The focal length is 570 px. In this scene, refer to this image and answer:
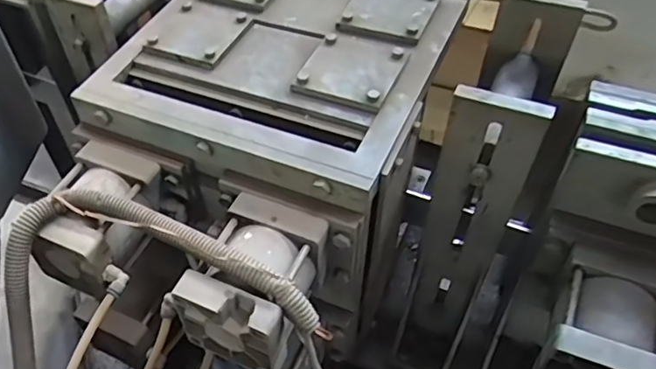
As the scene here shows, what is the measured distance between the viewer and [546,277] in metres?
0.852

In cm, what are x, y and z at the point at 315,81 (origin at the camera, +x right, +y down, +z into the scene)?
(-2.1, -14.5, 80.8)

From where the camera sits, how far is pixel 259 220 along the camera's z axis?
0.740 meters

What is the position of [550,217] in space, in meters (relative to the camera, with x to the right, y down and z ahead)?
(0.303, 0.046, 0.831)

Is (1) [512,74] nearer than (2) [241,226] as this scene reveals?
No

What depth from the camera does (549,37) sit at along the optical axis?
84.2cm

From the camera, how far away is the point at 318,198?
2.493 feet

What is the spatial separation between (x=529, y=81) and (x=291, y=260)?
0.416 m

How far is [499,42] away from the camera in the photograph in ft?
2.899

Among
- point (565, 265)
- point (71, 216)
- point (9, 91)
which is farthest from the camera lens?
point (9, 91)

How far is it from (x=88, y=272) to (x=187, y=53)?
354mm

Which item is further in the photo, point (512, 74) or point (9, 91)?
point (9, 91)

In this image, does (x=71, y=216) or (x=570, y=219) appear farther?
(x=570, y=219)

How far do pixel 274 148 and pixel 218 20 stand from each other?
0.929 ft

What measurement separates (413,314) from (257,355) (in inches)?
18.40

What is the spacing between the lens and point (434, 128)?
1752 millimetres

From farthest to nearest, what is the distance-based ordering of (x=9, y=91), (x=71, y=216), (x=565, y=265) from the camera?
(x=9, y=91)
(x=565, y=265)
(x=71, y=216)

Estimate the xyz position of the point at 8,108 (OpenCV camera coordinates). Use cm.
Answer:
(-63.5, -15.2, 106.1)

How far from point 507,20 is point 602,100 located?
0.166m

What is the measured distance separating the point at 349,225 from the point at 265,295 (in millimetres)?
147

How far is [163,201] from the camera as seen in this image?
0.818 metres

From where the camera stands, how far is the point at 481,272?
3.055ft

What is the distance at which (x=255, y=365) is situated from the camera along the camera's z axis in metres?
0.718
